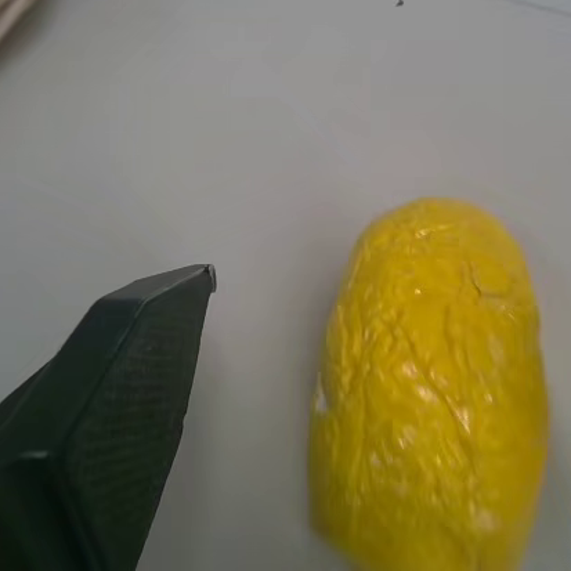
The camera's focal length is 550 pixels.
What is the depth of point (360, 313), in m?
0.099
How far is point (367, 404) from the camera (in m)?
0.088
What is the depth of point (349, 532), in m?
0.083
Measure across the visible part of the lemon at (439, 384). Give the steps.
Physical span ≈ 4.1 cm
Edges: (317, 384), (545, 384)
Span in the image = 545 − 317 = 228 px
